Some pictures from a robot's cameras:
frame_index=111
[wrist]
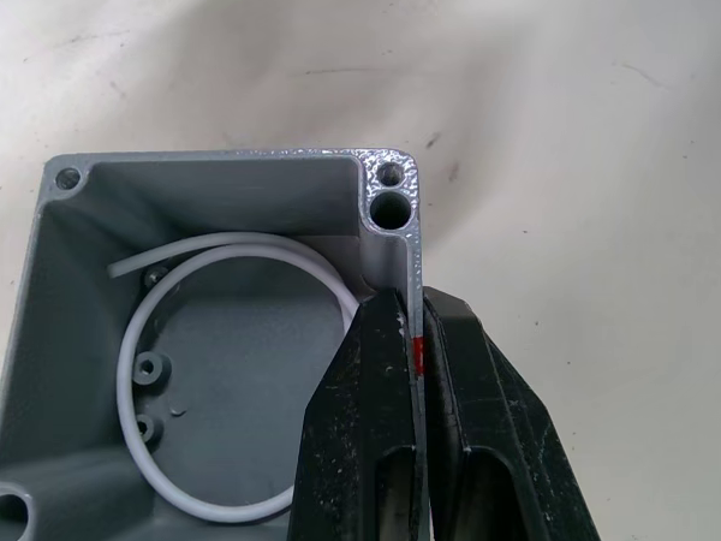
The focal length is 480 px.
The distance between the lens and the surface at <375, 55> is one hundred forty-three millimetres.
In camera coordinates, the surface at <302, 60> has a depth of one hundred forty-five millimetres.
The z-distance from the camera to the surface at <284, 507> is one hundred two millimetres.
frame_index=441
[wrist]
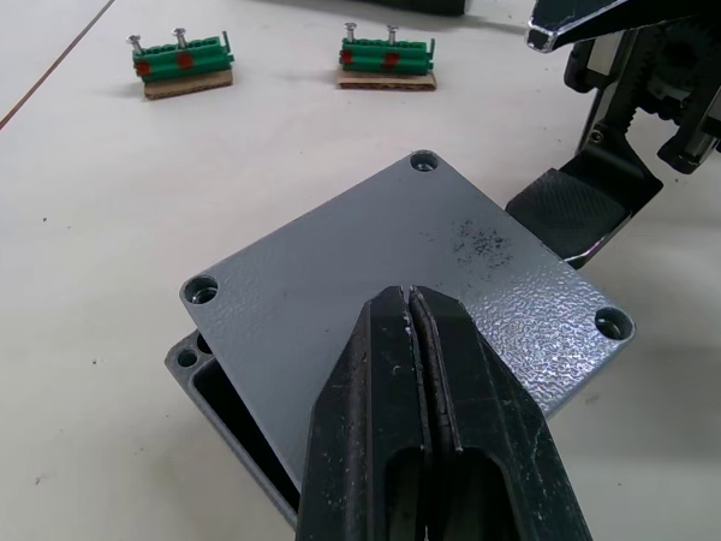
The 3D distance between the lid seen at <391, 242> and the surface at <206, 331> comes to forty-nine millimetres.
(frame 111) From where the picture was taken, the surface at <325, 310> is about one hundred sixteen millimetres away.
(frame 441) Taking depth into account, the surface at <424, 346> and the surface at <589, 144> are one hundred twenty-six millimetres apart.
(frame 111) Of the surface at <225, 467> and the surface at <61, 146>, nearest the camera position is the surface at <225, 467>.
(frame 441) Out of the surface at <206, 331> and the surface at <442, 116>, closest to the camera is the surface at <206, 331>.
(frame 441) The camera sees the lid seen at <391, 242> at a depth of one hundred twenty-one millimetres.
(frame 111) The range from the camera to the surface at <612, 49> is one hundred forty millimetres.
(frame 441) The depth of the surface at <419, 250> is one hundred nineteen millimetres.
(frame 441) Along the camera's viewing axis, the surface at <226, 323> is one hundred seven millimetres out.
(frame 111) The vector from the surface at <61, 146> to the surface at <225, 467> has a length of one hundred seven millimetres.
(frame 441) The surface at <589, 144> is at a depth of one hundred sixty-five millimetres.
